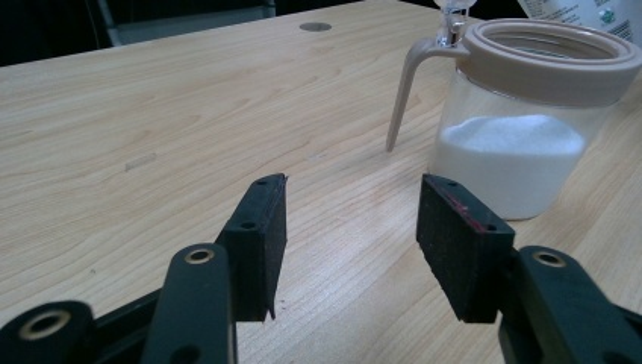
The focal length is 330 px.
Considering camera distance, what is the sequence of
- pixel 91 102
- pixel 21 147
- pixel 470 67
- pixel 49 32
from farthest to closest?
pixel 49 32
pixel 91 102
pixel 21 147
pixel 470 67

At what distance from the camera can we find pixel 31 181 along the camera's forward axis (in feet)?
0.711

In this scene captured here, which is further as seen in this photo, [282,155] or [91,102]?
[91,102]

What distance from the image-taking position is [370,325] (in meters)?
0.146

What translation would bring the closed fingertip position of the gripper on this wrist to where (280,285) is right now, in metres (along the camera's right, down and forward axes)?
(-0.029, 0.043, 0.047)

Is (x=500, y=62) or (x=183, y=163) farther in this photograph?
(x=183, y=163)

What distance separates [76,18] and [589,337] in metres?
1.829

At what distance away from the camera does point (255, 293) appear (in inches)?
2.94

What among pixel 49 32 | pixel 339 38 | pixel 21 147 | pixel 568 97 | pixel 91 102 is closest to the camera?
pixel 568 97

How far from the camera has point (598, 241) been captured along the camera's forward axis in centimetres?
18.4

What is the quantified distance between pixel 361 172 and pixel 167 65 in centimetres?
27.7

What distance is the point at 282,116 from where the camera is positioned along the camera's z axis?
0.288m

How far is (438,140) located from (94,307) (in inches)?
8.11

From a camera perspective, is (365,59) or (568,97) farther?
(365,59)

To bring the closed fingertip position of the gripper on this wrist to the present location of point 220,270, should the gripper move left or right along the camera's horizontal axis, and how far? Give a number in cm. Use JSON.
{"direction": "left", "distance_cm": 2.9}

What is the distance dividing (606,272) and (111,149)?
0.323 m

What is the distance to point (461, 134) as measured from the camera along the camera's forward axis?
0.610ft

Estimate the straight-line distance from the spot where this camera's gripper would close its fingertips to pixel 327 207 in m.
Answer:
0.090

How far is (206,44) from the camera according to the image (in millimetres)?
427

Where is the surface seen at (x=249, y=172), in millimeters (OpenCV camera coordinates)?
(-50, -7, 227)

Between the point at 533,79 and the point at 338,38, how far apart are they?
35.4cm

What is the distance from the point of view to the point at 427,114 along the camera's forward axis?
0.963ft

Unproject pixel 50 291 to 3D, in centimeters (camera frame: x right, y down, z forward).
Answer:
(-12.9, 5.2, 15.6)

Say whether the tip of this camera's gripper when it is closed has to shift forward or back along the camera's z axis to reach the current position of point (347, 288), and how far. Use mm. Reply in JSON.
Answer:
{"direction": "forward", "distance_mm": 46}

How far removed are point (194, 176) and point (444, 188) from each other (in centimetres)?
17.7

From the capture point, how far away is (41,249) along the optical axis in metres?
0.175

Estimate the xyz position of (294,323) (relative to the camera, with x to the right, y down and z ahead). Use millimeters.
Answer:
(-12, 63, 146)
